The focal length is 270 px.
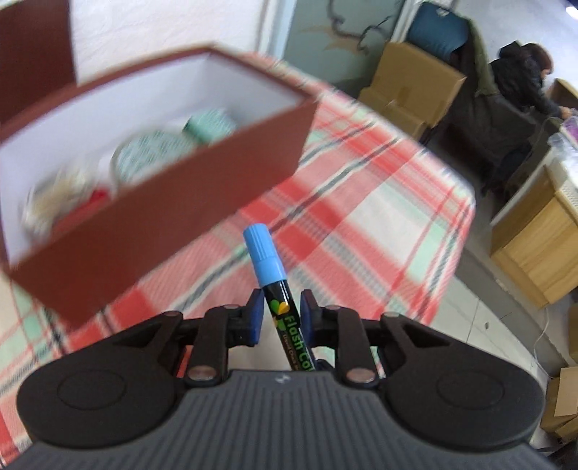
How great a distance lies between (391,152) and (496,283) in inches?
40.23

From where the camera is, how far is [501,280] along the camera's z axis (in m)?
0.889

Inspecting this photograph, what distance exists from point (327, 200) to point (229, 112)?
0.565ft

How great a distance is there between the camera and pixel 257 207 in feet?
0.848

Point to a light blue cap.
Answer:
(262,253)

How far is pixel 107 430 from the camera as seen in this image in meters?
0.035

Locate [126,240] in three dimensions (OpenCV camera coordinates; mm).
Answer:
(-97, 5, 150)

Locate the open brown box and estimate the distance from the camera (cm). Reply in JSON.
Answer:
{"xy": [152, 203], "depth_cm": 14.6}

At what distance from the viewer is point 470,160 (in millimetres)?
1425

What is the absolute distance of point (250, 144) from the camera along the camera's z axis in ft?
0.612

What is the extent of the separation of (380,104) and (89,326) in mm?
1250

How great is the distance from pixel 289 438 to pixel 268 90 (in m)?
0.298

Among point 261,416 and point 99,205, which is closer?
point 261,416

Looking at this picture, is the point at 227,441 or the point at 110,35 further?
the point at 110,35

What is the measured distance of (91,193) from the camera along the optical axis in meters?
0.172

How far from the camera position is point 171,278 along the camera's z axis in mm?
200

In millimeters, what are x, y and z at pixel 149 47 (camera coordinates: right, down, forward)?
(-261, -368, 395)

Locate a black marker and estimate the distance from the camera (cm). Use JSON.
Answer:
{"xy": [280, 311], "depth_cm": 13.3}

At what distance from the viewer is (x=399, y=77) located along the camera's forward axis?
96.2 cm

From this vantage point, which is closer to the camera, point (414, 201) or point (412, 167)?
point (414, 201)

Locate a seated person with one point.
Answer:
(517, 94)

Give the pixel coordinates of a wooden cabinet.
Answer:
(538, 250)
